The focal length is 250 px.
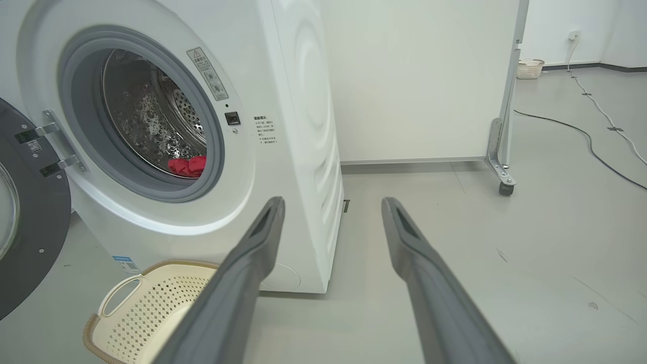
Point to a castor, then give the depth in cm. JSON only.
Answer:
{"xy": [504, 188], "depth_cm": 83.5}

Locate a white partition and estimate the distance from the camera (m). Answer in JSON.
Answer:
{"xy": [419, 76], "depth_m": 0.814}

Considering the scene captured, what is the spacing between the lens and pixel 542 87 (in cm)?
187.7

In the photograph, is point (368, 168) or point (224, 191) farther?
point (368, 168)

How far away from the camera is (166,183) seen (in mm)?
537

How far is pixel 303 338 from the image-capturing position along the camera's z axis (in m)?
0.539

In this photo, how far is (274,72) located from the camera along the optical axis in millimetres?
341

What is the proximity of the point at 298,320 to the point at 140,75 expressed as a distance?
0.689 meters

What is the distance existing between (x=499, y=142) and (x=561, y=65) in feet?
7.559

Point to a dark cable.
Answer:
[593,152]

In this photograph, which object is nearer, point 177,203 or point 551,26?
point 177,203

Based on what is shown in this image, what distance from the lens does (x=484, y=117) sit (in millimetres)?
859

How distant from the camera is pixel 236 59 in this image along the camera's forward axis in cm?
33.2

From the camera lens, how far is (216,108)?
1.317 ft

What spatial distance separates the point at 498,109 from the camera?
0.836 metres

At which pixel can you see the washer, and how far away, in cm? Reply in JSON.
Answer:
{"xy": [298, 101], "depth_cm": 43.9}

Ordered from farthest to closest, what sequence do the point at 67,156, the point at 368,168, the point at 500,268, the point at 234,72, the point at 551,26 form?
the point at 551,26
the point at 368,168
the point at 500,268
the point at 67,156
the point at 234,72

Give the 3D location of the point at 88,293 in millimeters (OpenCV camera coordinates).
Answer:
(-734, 297, 734)

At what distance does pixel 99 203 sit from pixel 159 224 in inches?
5.50

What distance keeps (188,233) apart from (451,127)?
91.7 cm

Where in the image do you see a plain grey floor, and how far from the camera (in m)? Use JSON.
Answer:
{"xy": [505, 262], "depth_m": 0.625}

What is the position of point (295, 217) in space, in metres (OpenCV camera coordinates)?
(-0.053, 0.035, 0.472)
